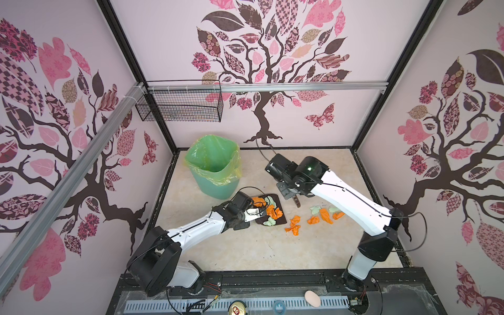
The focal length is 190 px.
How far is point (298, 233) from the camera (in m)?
0.884
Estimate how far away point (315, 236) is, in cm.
87.9
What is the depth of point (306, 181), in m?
0.471
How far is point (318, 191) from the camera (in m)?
0.480
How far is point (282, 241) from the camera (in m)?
0.867
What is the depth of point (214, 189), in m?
0.834
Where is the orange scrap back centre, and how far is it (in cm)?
(294, 221), 90.1 cm
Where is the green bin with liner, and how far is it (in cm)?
(214, 162), 107.5 cm
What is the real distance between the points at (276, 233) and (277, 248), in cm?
6.5
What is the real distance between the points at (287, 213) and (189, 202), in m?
0.507
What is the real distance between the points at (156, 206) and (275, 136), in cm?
80.1
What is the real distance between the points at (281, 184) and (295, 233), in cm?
35.4
